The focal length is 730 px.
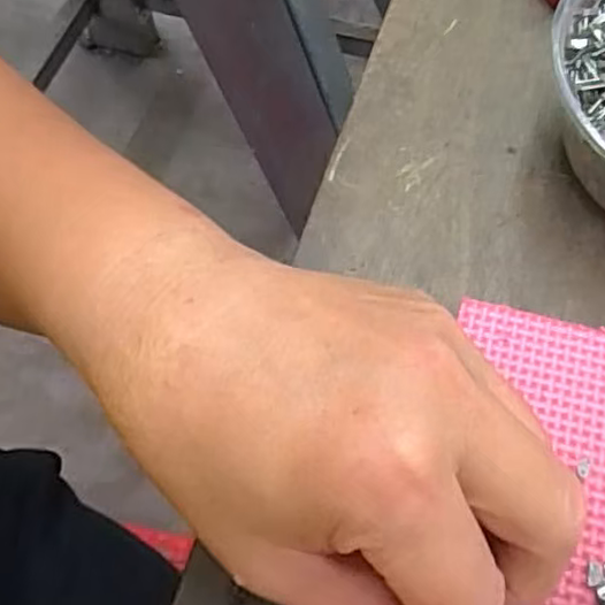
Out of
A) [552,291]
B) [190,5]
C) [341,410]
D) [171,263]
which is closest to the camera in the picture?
[341,410]

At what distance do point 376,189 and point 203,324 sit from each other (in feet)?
0.41

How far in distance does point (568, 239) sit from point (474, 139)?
0.06 m

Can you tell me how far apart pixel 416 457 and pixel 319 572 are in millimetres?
47

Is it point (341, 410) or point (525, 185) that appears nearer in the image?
point (341, 410)

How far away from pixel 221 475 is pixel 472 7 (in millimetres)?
238

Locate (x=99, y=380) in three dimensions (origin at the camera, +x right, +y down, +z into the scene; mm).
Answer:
(-46, 17, 185)

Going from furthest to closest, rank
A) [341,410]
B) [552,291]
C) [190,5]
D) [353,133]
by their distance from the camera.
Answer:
[190,5] → [353,133] → [552,291] → [341,410]

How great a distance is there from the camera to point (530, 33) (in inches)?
11.77

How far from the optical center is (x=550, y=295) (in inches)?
10.18

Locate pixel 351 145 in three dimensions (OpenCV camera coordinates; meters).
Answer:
(0.020, -0.064, 0.291)

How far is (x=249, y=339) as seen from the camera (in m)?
0.17

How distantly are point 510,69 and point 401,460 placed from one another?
204mm

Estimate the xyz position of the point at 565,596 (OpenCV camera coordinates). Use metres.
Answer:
(0.073, 0.079, 0.209)

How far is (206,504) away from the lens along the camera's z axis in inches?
6.85

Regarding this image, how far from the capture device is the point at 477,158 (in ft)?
0.92

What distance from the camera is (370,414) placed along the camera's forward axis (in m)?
0.16

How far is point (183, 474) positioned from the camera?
6.85 inches

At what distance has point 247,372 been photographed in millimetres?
170

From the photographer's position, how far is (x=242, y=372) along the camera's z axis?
170mm

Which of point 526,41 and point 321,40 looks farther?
point 321,40

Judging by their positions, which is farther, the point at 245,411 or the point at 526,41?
the point at 526,41

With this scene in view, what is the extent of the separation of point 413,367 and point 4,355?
0.98 metres
